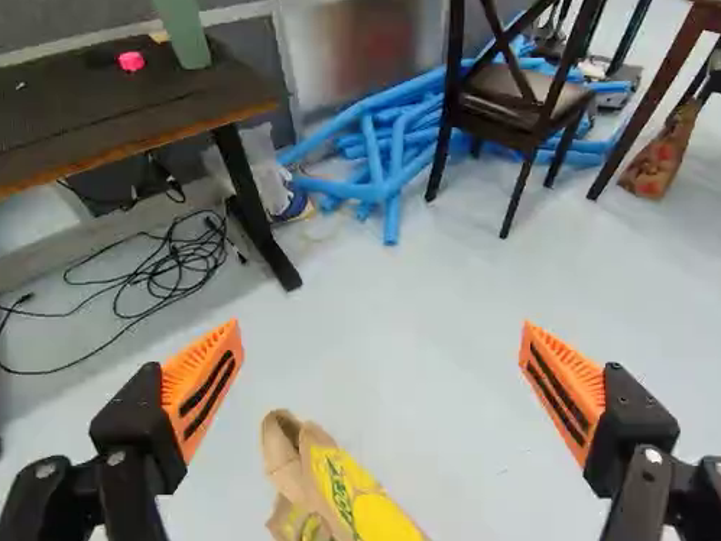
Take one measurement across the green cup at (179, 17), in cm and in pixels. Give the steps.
Physical size ≈ 8.2 cm
Edges: (163, 24), (198, 10)
Apparent size = √((198 − 163)² + (24 − 10)²) = 38 px
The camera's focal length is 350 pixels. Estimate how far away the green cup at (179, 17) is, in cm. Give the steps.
Distance from the camera = focal length × physical size / apparent size = 350 × 8.2 / 38 = 75.5 cm
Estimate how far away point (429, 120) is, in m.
1.68
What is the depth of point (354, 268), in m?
1.25
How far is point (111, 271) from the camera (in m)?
1.24
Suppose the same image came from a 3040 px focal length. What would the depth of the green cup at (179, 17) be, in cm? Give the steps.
Distance from the camera = focal length × physical size / apparent size = 3040 × 8.2 / 38 = 656.0 cm
